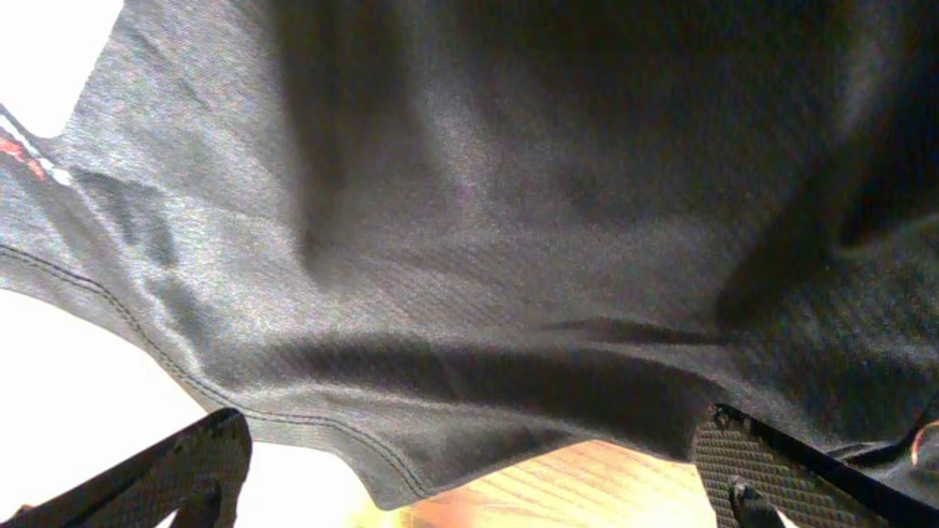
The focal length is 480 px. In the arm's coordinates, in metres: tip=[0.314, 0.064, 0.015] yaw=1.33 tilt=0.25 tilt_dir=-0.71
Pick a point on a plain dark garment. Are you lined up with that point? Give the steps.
Plain dark garment: pixel (474, 229)
Spot straight below the gripper: (484, 328)
Offset right in the picture ≈ -0.003 m
Offset up in the picture ≈ 0.028 m
Picture right, in the arm's axes = (cos(yaw), sin(yaw)) = (cos(1.33), sin(1.33)) = (0.238, 0.971)
Picture up, in the arm's axes = (-sin(yaw), cos(yaw)) = (-0.971, 0.238)
Move = offset right * picture right + offset up * picture up = -0.003 * (0.238, 0.971) + 0.028 * (-0.971, 0.238) = (-0.028, 0.004) m
Goal = tip + move = (0.314, 0.064) + (-0.028, 0.004) = (0.286, 0.068) m
Length of the move = sqrt((-0.028)^2 + 0.004^2) = 0.028 m
Lined up (within 0.02 m)? 0.028 >= 0.02, so no
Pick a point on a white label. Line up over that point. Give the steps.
White label: pixel (53, 30)
Spot straight below the gripper: (484, 328)
Offset right in the picture ≈ -0.078 m
Offset up in the picture ≈ 0.065 m
Picture right, in the arm's axes = (cos(yaw), sin(yaw)) = (cos(1.33), sin(1.33)) = (0.238, 0.971)
Picture up, in the arm's axes = (-sin(yaw), cos(yaw)) = (-0.971, 0.238)
Move = offset right * picture right + offset up * picture up = -0.078 * (0.238, 0.971) + 0.065 * (-0.971, 0.238) = (-0.082, -0.060) m
Goal = tip + move = (0.314, 0.064) + (-0.082, -0.060) = (0.232, 0.004) m
Length of the move = sqrt((-0.082)^2 + (-0.060)^2) = 0.102 m
Lined up before the move (within 0.02 m)? 0.102 >= 0.02, so no
